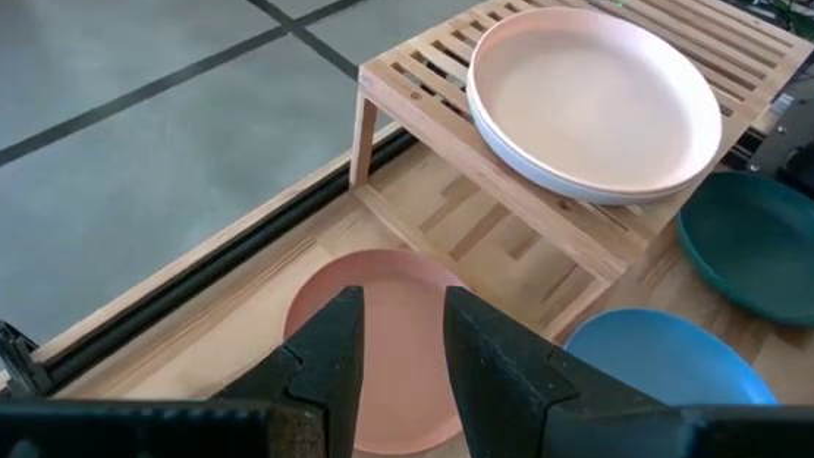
In the approach direction, what's the distance between the fingertips and the round peach plate at (408, 413)? (in centimeters) Tell me briefly.
Something like 22.6 cm.
Is the blue plate at (643, 345) beyond where the jaws end up after a 36 cm advance along their pointing direction? (yes/no)
No
left or right of the jaws: the blue plate at (643, 345)
Tell me briefly.
The blue plate at (643, 345)? right.
From what the wrist cam shows, up or down to be dead-on the blue plate at (643, 345)? Tell me briefly.
Down from the camera's view.
